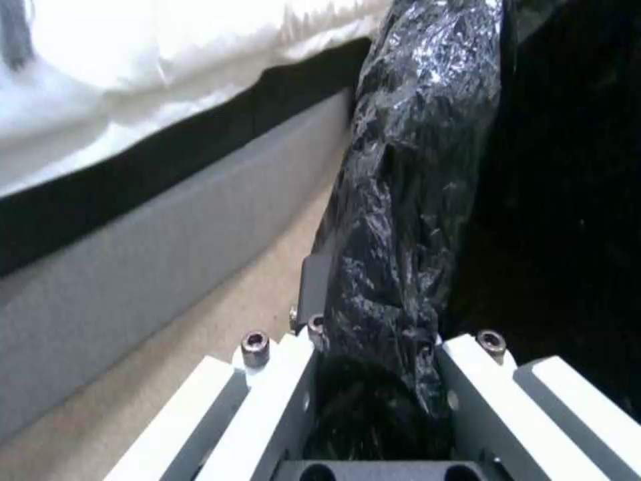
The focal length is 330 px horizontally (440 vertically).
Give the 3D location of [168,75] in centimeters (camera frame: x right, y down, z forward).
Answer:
(-18.1, -14.7, 38.2)

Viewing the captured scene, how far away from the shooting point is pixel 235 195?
24.04 inches

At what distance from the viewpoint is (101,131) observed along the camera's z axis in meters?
0.327

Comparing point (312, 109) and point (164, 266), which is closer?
point (164, 266)

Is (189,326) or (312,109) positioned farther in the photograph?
(312,109)

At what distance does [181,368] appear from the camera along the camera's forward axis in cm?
50.8

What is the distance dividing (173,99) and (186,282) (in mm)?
243

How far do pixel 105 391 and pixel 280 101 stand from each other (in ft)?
1.645

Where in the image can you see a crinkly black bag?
(406, 187)

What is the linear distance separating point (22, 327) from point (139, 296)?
13.6 centimetres

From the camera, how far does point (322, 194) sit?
95.9cm

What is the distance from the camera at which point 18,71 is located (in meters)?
0.249

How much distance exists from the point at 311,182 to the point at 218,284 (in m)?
0.386

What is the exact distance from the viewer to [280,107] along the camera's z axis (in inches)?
27.69

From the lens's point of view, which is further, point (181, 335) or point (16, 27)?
point (181, 335)

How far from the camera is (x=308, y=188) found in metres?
0.913

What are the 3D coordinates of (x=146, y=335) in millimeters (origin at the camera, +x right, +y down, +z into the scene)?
(-281, 112, 518)

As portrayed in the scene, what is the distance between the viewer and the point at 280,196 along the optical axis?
75.5 cm
